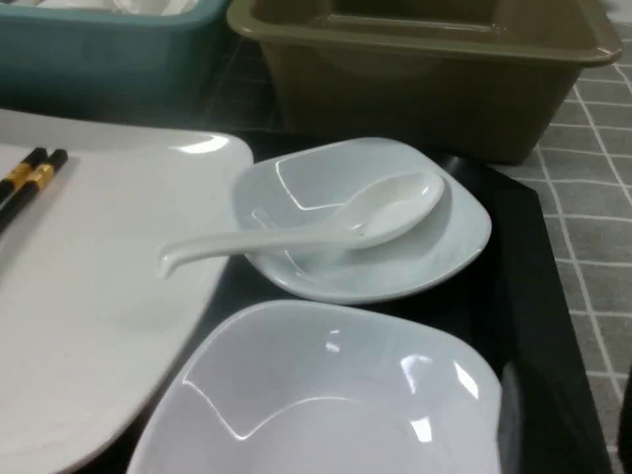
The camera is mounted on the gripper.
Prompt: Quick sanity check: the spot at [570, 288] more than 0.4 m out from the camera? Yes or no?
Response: No

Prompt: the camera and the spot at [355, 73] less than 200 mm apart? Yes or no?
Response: No

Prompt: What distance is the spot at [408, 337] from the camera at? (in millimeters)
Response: 247 mm

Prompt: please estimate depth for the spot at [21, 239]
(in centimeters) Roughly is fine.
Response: 34 cm

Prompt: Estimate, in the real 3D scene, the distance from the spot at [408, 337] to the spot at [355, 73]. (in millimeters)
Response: 164 mm

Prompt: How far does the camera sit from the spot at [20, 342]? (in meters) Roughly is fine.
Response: 0.28 m

